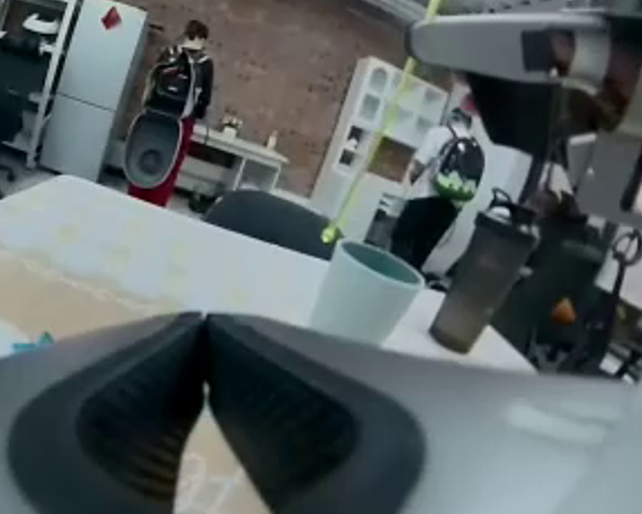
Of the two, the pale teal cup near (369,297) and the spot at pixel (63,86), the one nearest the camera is the pale teal cup near (369,297).
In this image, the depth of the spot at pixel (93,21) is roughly 163 cm.
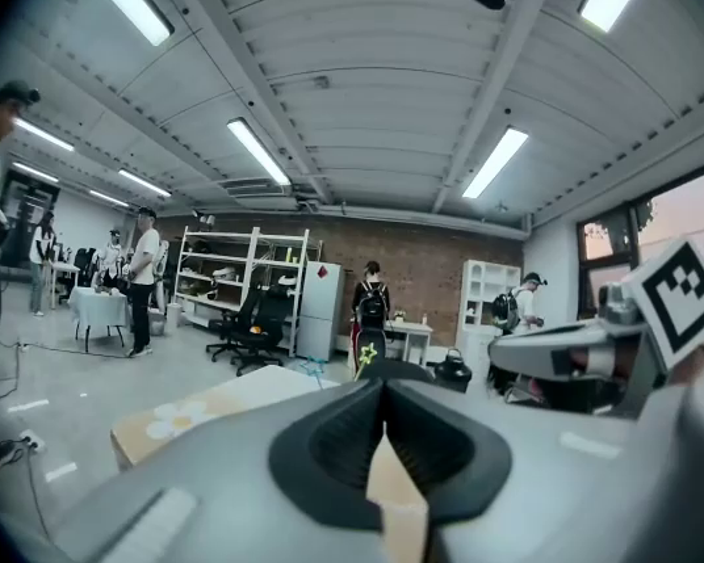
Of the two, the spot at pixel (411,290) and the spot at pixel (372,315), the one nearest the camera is the spot at pixel (372,315).
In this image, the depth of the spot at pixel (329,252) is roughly 357 cm.
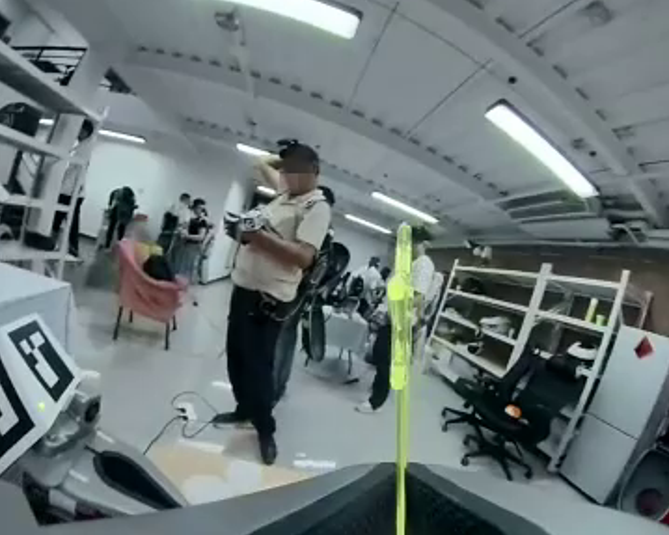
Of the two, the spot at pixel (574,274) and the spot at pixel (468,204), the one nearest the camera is the spot at pixel (574,274).
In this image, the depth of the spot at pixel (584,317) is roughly 235 cm.
